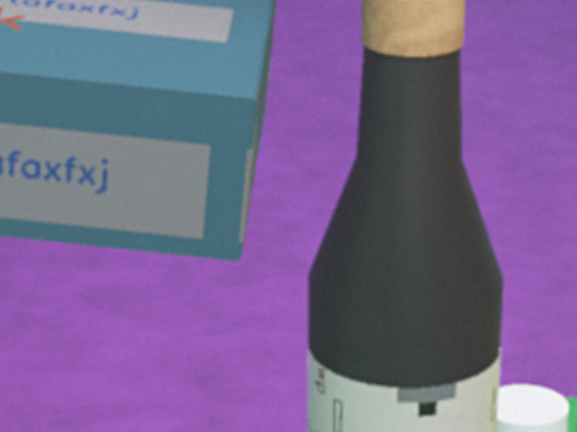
Query: Is the spot at pixel (25, 381) nearer to the camera than the bottle at (403, 376), or the other way round?
(A) the spot at pixel (25, 381)
(B) the bottle at (403, 376)
Result: B
Query: Along the viewing direction, how far away is the cylinder at (530, 429)?
(A) 165.7 cm
(B) 79.7 cm
Result: B
Query: Estimate the distance between the camera and the spot at pixel (180, 9).
(A) 22.5 cm
(B) 10.3 cm
(C) 4.8 cm
(D) 48.9 cm
Result: D
Query: Distance of the bottle at (403, 376) relative to the spot at pixel (180, 9)?
(A) 35.4 cm
(B) 17.1 cm
Result: B
Query: Are the camera and the spot at pixel (67, 383) less than 200 cm apart?
(A) Yes
(B) No
Result: B
Query: I'd like to know the distance between the spot at pixel (295, 392) and the cylinder at (530, 429).
(A) 59.6 cm
(B) 86.8 cm
(C) 126.5 cm
(D) 184.4 cm
Result: D
